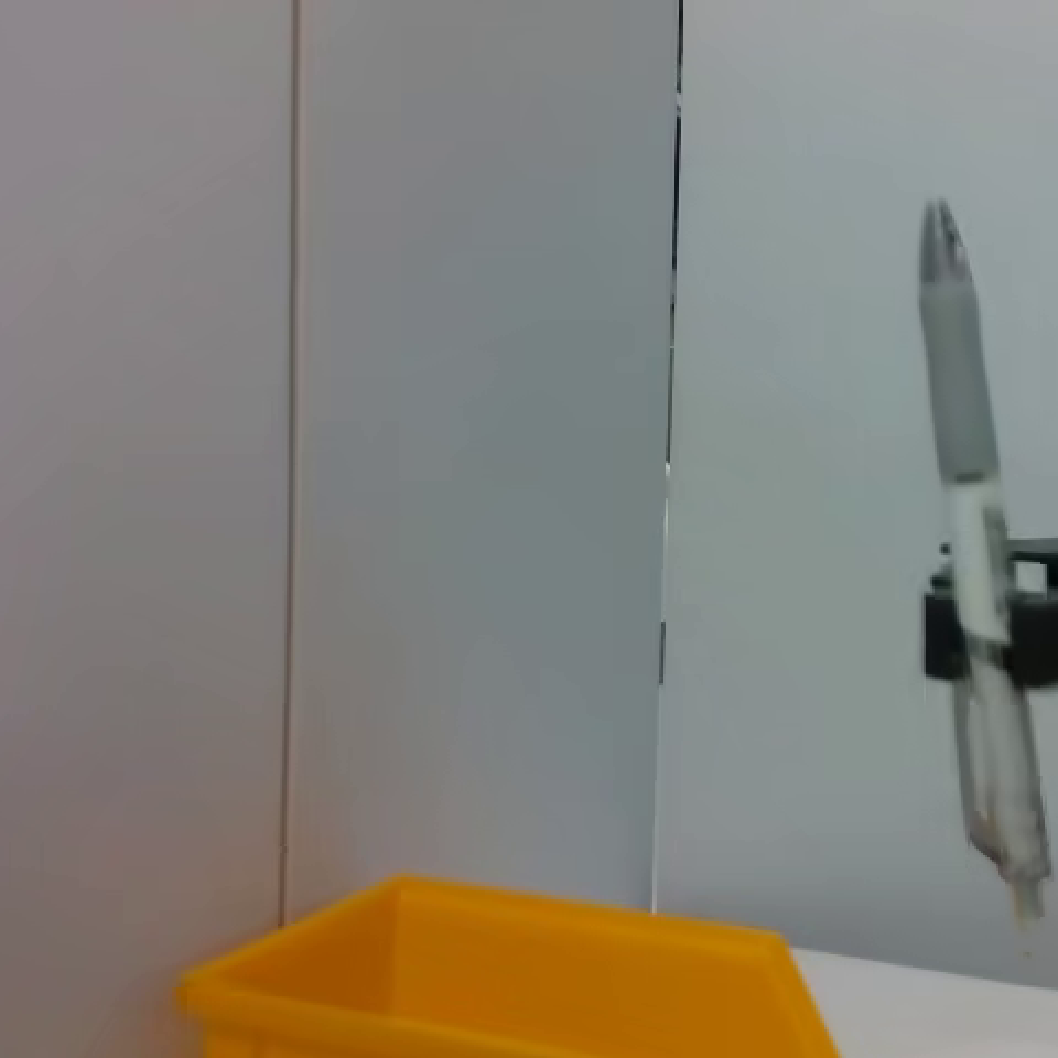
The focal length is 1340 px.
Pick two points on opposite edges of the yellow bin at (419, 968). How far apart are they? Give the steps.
True size ≈ 22.3 cm
Opposite edges: (206, 967), (794, 967)
Size in the image = 794 - 206 = 588 px
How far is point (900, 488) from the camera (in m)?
0.887
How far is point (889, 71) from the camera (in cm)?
87.6
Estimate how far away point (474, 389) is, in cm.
68.4
